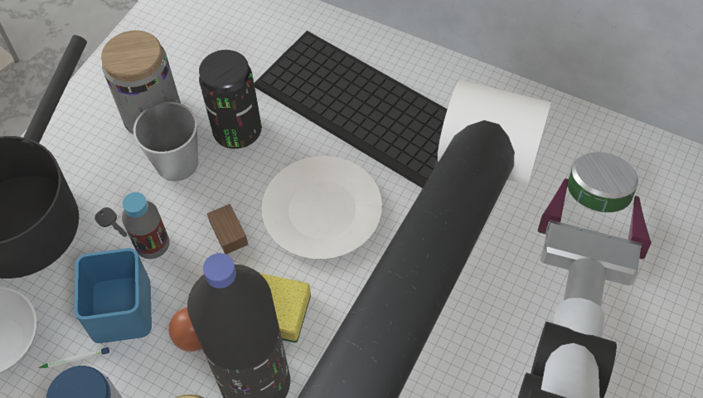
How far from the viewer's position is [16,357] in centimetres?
115.6

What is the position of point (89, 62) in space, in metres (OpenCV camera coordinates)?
(-0.408, -0.212, 1.422)

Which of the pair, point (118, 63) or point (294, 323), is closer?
point (294, 323)

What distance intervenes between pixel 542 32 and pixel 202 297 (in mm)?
658

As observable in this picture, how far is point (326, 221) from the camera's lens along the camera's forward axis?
1256mm

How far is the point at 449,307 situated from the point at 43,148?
57.9 centimetres

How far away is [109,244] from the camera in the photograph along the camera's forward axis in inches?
49.22

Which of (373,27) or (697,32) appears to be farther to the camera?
(373,27)

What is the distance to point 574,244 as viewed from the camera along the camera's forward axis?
3.553 ft

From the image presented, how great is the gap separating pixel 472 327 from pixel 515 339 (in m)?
0.055

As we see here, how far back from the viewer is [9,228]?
1263mm

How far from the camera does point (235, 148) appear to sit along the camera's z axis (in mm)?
1319

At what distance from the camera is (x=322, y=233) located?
1246mm

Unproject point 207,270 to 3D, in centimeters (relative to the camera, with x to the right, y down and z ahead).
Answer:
(-13.8, 6.9, 87.5)

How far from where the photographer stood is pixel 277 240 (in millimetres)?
1230

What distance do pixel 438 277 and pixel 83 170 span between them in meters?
0.748

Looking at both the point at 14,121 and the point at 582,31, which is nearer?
the point at 582,31
